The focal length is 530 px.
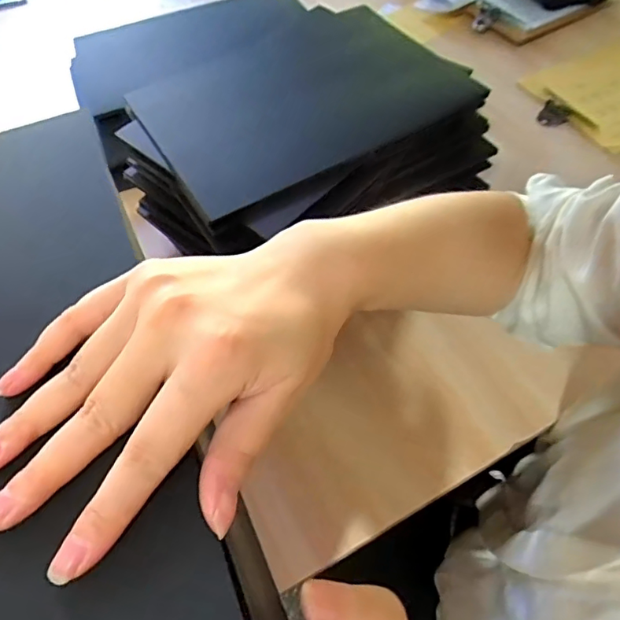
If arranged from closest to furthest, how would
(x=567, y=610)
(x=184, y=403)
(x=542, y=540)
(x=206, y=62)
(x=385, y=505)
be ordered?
1. (x=184, y=403)
2. (x=567, y=610)
3. (x=542, y=540)
4. (x=385, y=505)
5. (x=206, y=62)

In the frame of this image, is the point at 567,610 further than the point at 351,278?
Yes

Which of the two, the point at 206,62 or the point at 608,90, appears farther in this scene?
the point at 608,90

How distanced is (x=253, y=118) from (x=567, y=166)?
0.393 meters

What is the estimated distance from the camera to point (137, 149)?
493 mm

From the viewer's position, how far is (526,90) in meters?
0.729

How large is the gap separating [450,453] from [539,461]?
0.328ft

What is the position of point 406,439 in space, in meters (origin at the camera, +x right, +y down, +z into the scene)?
(0.086, 0.115, 0.470)

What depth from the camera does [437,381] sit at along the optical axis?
49.0cm

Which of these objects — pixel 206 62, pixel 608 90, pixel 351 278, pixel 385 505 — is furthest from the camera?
pixel 608 90

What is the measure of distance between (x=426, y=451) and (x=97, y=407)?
0.340 meters

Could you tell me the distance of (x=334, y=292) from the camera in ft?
0.770

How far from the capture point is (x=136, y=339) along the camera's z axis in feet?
0.622

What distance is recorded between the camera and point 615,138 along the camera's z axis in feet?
2.150

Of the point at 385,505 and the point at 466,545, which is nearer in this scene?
the point at 385,505

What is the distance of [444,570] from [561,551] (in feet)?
0.585

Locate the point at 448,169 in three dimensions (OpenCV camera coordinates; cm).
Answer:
(13.2, -13.4, 50.4)

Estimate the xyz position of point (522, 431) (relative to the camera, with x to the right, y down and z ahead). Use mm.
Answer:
(188, 108, 468)

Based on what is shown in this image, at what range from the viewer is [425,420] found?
479 millimetres

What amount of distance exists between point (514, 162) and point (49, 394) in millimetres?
624

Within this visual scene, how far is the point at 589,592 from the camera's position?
29.8 centimetres

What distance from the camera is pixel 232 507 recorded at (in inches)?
6.82

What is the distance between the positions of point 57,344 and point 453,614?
404 mm
